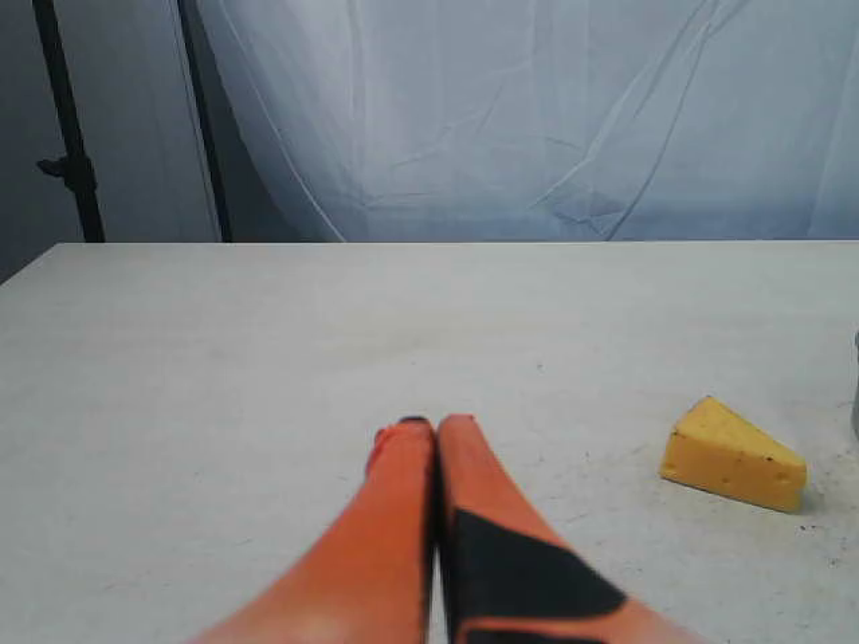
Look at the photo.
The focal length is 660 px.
Operator: remaining fingertip advance to the cheese? A rough figure will do. Say it as you would aloud.
Robot: Twenty centimetres.
Operator: The cheese: left or right of the hand?
Robot: Right.
